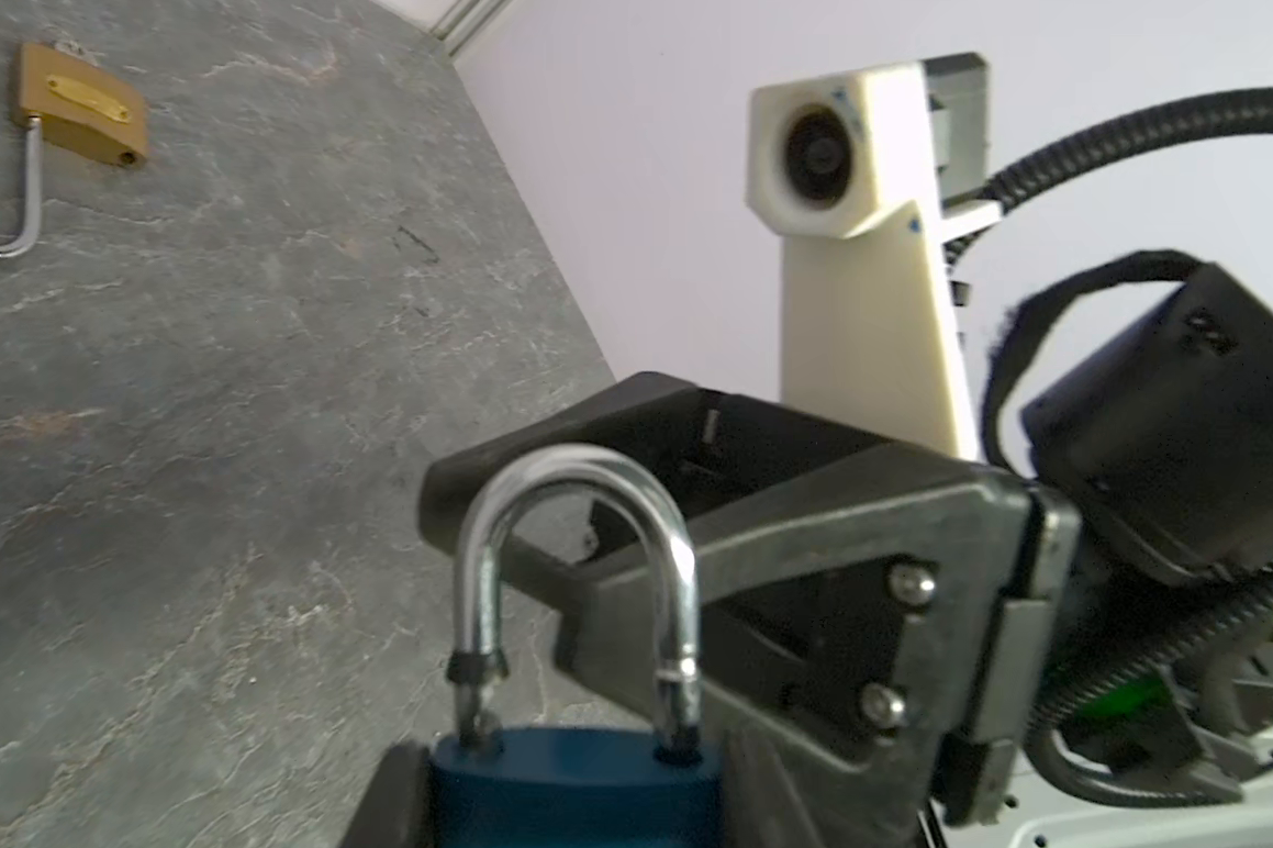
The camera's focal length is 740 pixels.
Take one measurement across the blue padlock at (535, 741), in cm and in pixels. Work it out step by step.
Physical size ≈ 3.4 cm
Edges: (439, 742), (700, 740)
Apparent size = √((700 − 439)² + (742 − 740)²) = 261 px
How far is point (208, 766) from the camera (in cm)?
27.0
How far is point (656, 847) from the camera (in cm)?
8.6
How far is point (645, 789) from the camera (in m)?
0.086
